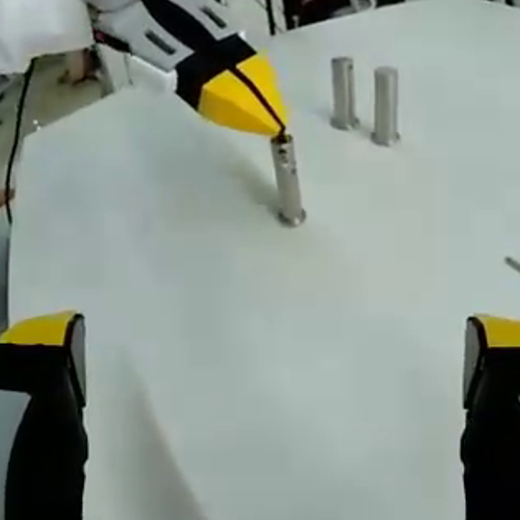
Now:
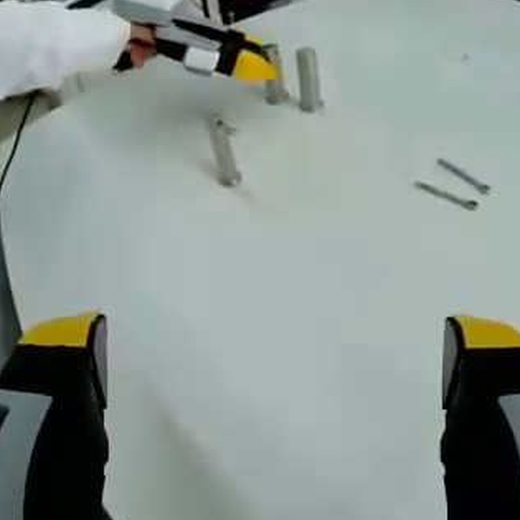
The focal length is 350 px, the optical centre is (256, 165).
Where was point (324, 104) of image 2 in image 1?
[400, 137]
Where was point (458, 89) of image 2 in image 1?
out of view
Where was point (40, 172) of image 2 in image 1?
[65, 175]
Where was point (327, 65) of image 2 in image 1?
[406, 90]
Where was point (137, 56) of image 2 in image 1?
moved
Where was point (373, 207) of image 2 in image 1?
[453, 285]
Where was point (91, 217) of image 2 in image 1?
[109, 244]
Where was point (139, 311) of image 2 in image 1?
[146, 380]
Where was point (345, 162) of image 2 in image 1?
[424, 218]
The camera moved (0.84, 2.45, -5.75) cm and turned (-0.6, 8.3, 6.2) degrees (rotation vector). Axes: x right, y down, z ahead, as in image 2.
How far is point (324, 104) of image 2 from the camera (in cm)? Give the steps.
In image 1: (400, 137)
Lens distortion: too large to triangulate
Depth: about 36.5 cm
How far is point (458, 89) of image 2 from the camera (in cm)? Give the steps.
In image 1: out of view, so can't triangulate
Depth: about 34.8 cm
